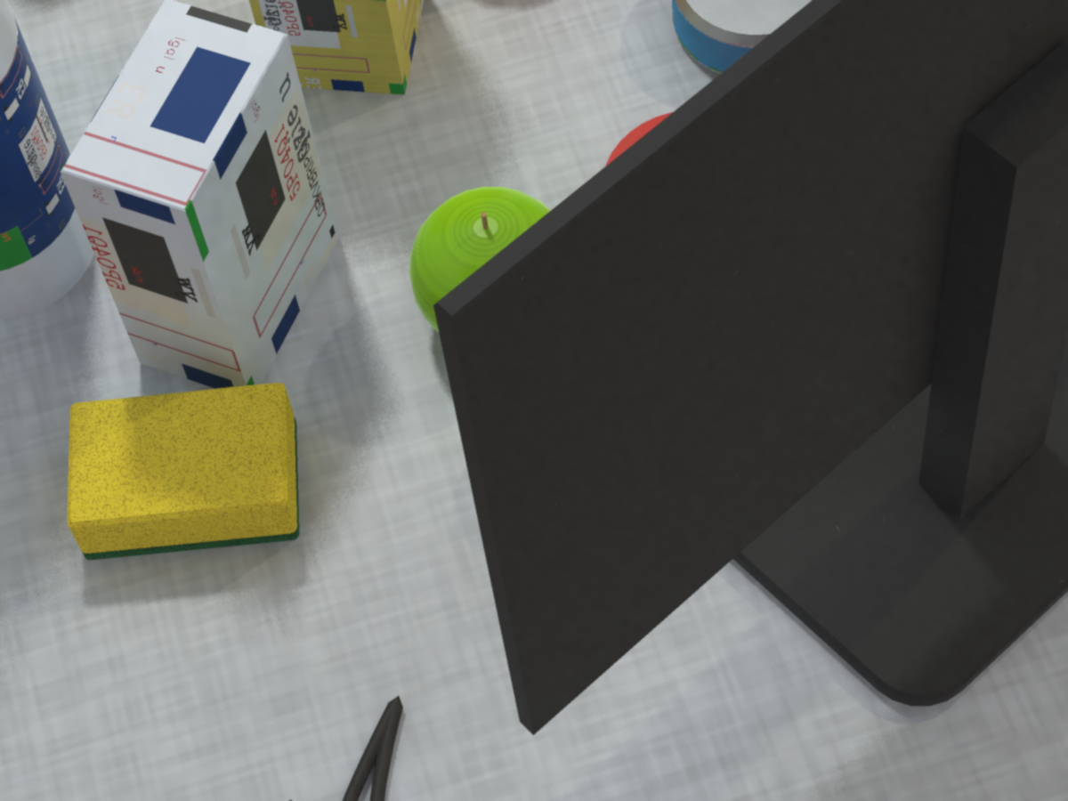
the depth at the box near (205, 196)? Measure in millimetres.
Close to 1046 mm.
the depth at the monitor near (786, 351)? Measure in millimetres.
Close to 901 mm.
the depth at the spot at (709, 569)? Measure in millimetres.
Close to 994 mm.
